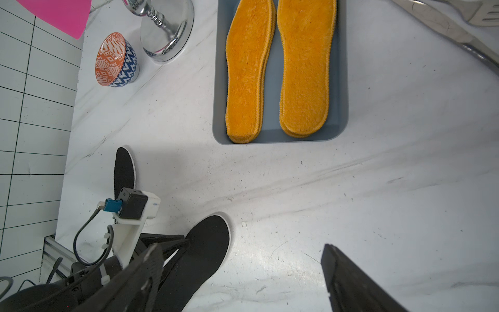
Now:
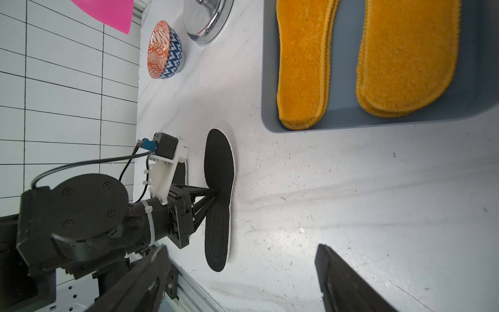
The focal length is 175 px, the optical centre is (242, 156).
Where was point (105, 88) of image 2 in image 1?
[29, 86]
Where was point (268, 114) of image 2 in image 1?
[218, 130]
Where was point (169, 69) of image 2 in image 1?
[122, 78]
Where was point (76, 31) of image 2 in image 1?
out of view
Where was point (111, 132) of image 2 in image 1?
[33, 138]
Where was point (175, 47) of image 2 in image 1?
[130, 60]
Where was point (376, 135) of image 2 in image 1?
[291, 149]
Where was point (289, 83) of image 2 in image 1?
[235, 107]
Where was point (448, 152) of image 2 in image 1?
[328, 160]
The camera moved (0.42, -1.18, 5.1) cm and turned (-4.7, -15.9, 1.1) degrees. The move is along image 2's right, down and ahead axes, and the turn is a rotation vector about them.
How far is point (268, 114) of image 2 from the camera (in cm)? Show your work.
Match in image 1: (218, 130)
Lens distortion: small
With the camera's turn undone = (218, 130) rotated by (4.7, 15.9, -1.1) degrees = (266, 115)
Parallax in x = 266 − 268 = -2 px, too small to triangulate
Estimated depth ≈ 23.0 cm
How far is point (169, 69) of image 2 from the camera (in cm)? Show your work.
Match in image 1: (122, 78)
Lens distortion: small, but non-square pixels can throw off triangulation
Estimated depth ≈ 39.1 cm
